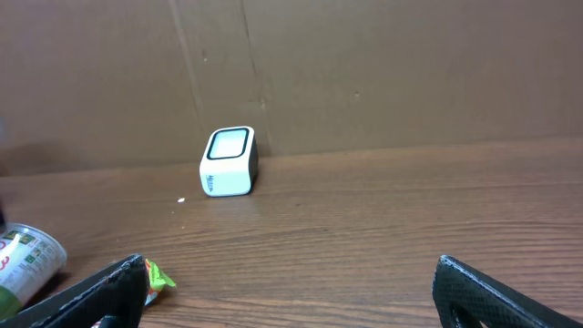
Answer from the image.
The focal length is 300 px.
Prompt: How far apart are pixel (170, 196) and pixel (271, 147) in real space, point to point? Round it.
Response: approximately 23 cm

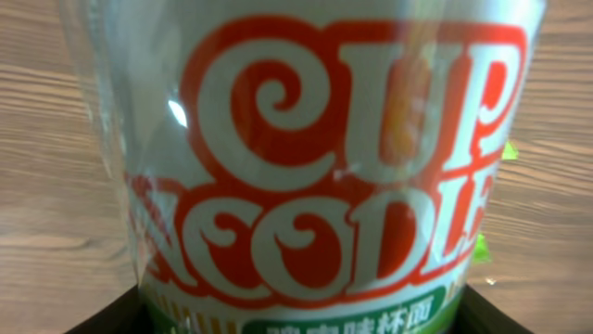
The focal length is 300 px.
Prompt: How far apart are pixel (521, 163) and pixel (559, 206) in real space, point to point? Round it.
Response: approximately 8 cm

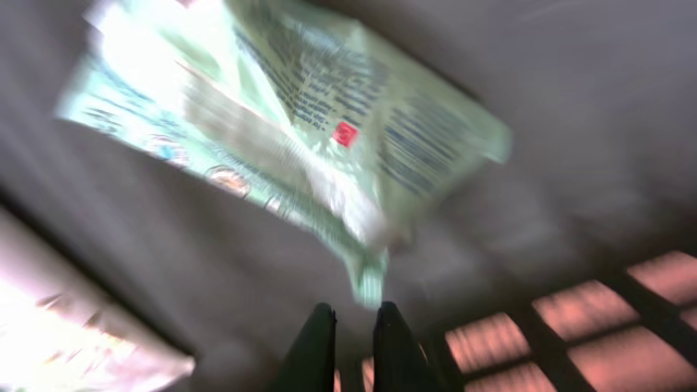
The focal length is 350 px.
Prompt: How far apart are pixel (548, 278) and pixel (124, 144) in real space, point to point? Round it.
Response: approximately 18 cm

